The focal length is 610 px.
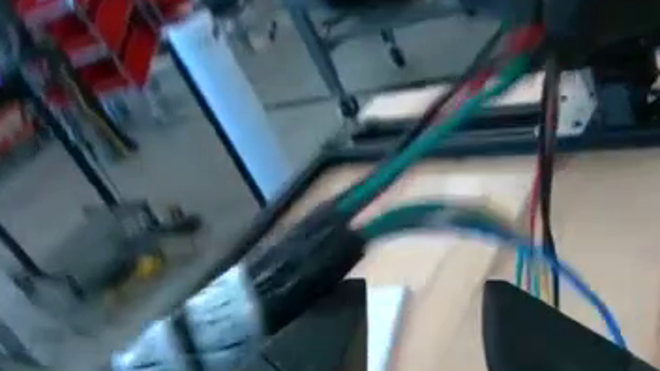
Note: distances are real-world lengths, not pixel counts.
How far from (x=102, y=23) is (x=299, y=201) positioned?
3.986 meters

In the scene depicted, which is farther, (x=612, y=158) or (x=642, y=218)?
(x=612, y=158)

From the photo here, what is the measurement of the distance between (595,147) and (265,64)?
15.046 ft

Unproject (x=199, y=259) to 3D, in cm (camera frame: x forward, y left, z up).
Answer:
(269.9, 56.6, -32.6)

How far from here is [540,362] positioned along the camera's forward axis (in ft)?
0.245

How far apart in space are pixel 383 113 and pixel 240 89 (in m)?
1.116

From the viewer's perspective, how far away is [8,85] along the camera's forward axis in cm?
242.0

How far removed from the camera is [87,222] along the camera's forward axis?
11.605 feet

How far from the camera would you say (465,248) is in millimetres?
520

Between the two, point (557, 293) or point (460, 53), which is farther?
point (460, 53)

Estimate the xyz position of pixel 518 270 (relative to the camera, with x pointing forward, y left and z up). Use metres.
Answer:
(0.465, -0.148, -0.067)

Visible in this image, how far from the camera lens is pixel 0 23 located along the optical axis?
235.5 centimetres

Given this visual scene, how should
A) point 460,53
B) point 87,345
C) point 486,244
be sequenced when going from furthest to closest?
point 460,53
point 87,345
point 486,244

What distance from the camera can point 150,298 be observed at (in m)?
2.594

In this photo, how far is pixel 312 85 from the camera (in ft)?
13.223

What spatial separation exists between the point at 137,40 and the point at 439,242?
4.398 m

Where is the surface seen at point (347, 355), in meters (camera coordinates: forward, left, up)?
(0.076, -0.002, -0.021)

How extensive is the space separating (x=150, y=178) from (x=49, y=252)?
0.764m

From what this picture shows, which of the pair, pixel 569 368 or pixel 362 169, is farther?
pixel 362 169

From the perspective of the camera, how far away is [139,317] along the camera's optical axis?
2512 mm

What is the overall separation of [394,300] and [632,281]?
7.25 inches

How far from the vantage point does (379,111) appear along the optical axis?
2.831ft

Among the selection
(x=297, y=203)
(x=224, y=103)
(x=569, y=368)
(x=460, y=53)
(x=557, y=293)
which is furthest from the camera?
(x=460, y=53)
